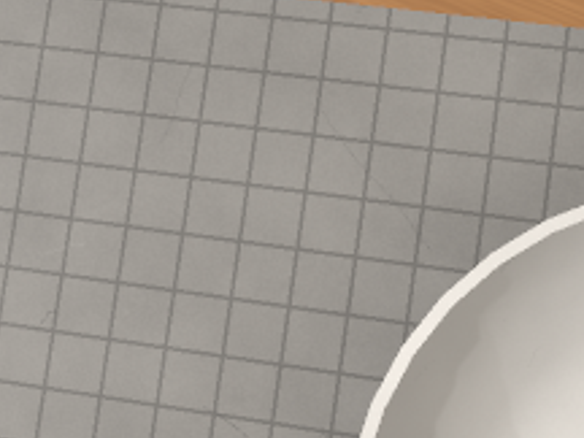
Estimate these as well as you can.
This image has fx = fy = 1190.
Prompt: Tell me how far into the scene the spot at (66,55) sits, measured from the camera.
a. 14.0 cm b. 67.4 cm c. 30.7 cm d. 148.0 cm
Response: c

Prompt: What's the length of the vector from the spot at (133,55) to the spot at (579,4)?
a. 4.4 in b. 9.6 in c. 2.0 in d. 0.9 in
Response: a

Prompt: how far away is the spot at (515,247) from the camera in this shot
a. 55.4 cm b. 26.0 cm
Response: b

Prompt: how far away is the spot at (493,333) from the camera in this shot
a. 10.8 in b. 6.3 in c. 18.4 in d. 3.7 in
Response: a

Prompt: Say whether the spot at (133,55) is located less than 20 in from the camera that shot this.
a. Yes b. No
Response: a

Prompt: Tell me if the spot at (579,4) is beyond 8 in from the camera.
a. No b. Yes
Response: b

